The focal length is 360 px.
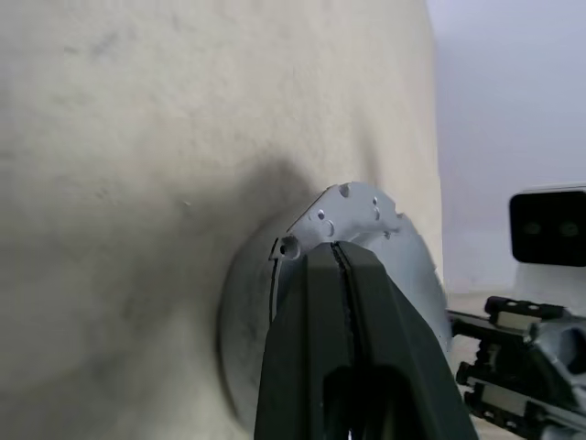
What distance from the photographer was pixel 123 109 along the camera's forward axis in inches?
3.43

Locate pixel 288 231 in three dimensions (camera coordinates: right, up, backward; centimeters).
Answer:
(-0.1, -0.2, -9.9)

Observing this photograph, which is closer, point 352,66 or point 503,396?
point 503,396

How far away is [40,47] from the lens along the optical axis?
0.07 m

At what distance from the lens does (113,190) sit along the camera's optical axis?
8.3cm

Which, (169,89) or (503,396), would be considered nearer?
(169,89)

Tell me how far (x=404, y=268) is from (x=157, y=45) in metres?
0.11

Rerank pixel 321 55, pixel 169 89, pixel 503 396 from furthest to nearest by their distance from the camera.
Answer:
1. pixel 321 55
2. pixel 503 396
3. pixel 169 89

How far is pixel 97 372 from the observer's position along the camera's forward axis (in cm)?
7.9

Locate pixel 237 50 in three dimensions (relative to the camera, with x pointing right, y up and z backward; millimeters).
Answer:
(-20, 63, -131)

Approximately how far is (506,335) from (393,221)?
0.244 ft

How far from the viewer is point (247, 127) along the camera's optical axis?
0.438ft

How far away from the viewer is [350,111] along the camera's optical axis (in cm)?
23.3

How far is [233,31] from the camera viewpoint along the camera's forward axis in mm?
129

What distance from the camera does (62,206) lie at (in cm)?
7.4

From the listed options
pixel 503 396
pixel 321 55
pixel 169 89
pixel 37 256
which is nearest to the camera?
pixel 37 256

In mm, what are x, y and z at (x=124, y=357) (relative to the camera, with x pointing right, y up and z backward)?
(-39, -31, -84)

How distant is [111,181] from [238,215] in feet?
0.16

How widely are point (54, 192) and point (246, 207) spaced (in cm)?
6.5

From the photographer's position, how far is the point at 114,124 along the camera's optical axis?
8.5 cm

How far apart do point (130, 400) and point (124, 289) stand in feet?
0.09

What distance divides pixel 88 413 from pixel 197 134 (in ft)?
0.25

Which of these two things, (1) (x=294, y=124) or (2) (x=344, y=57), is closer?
(1) (x=294, y=124)
